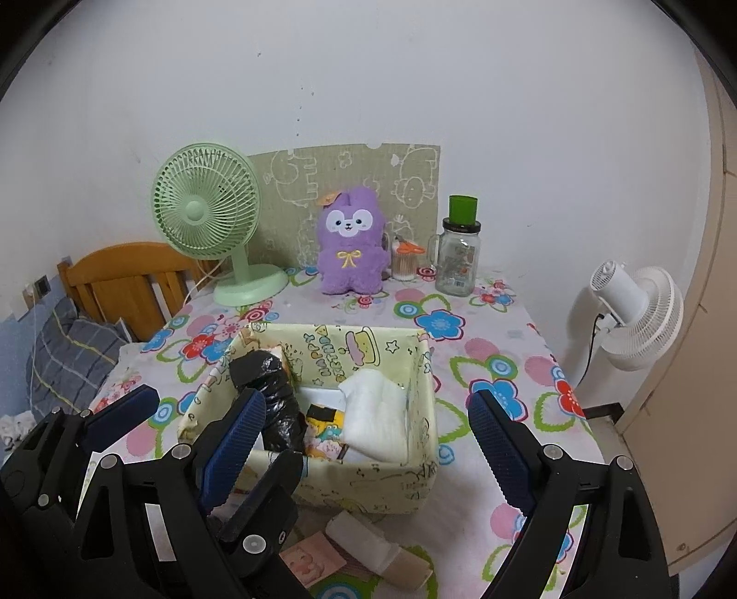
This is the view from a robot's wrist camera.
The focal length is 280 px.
The distance between the lens and the purple plush at column 353, row 244 is 20.4 inches.
Comparing the box at column 369, row 479 with the rolled cloth at column 376, row 419, the object at greater depth is the rolled cloth.
Depth-wise, the spot at pixel column 171, row 180 exceeds the spot at pixel column 248, row 472 by 6.9 inches.
